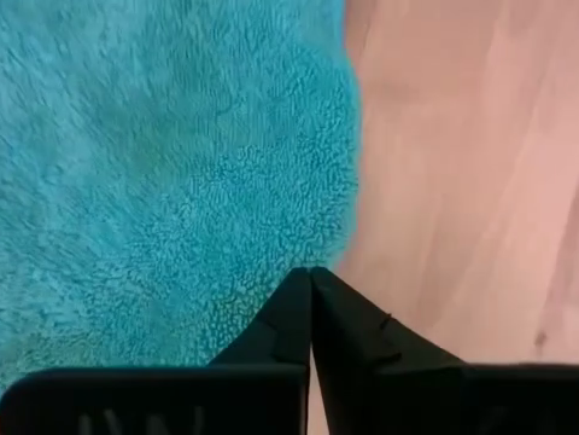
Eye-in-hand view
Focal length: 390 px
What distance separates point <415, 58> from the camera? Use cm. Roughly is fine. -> Around 16cm.
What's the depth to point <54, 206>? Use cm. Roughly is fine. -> Around 14cm.
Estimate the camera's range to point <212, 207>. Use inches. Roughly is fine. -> Around 6in.
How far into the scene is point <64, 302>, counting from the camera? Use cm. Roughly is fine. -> Around 14cm.
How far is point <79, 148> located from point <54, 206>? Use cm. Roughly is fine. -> Around 2cm.
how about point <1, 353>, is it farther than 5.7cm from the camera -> Yes.
